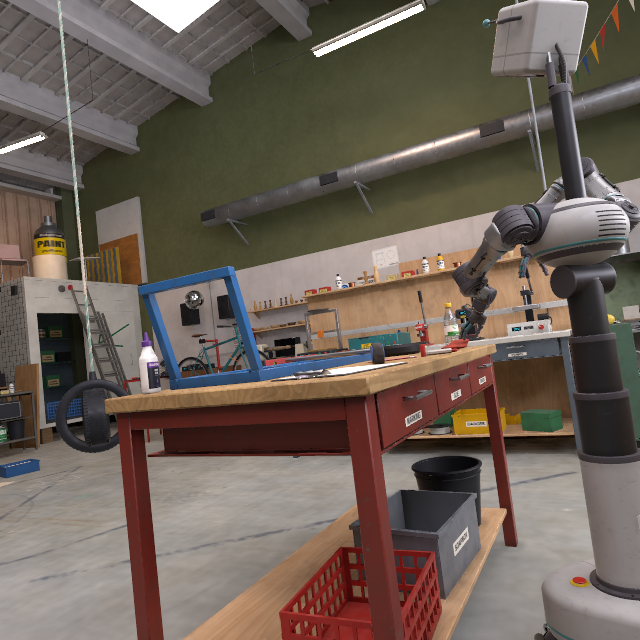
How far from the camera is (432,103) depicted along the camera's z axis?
24.132 ft

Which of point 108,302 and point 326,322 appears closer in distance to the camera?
point 326,322

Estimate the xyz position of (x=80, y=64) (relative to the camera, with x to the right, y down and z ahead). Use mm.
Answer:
(-3959, -4224, 8285)

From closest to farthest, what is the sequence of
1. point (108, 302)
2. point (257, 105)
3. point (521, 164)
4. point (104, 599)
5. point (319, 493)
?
point (104, 599), point (319, 493), point (521, 164), point (257, 105), point (108, 302)

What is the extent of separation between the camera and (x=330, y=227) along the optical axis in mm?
8167

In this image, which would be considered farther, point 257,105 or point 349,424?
point 257,105

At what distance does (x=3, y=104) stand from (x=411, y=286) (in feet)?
24.328

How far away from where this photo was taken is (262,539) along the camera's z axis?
8.819ft

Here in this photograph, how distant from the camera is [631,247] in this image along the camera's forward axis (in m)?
6.164

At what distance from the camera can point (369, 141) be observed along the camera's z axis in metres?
7.835

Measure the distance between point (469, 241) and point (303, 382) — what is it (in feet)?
21.359

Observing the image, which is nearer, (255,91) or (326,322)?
(326,322)

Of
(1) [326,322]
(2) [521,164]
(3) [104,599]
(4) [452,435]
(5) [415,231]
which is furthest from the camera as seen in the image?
(5) [415,231]

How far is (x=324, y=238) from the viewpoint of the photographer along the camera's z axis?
8220mm

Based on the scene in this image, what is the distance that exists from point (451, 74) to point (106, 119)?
6478mm

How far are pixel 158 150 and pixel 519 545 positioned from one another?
32.301ft

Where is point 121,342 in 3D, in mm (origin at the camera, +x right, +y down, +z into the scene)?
(-3820, 433, 9645)

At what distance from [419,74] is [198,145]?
170.38 inches

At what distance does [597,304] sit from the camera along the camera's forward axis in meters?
1.324

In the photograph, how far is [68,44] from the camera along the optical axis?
7.825 meters

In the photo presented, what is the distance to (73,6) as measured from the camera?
696.1cm

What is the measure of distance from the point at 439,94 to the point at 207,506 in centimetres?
649.0

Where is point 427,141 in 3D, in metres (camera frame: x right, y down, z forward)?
(1.485, -2.466, 6.924)
